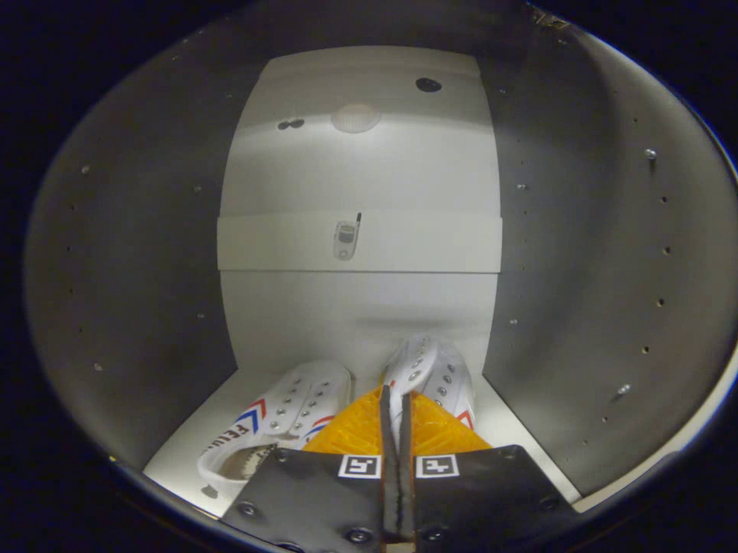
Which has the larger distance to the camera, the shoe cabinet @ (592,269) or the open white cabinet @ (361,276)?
the open white cabinet
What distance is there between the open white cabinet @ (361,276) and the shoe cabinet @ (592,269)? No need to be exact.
22 cm
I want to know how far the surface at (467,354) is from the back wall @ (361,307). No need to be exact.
15 cm
